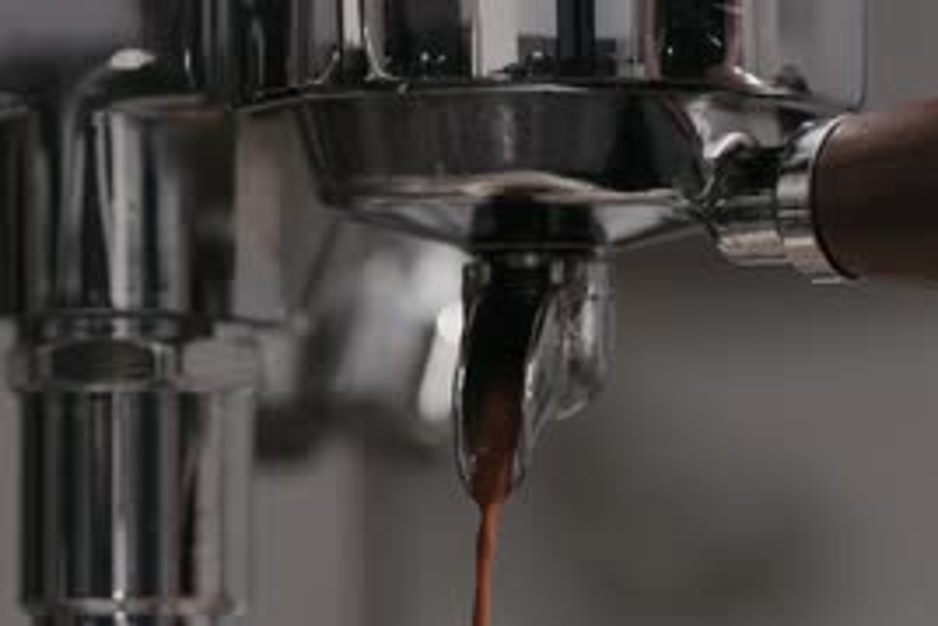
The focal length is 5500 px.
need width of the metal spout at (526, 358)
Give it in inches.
0.8 inches
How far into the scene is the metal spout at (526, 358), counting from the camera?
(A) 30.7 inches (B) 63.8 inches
(A)
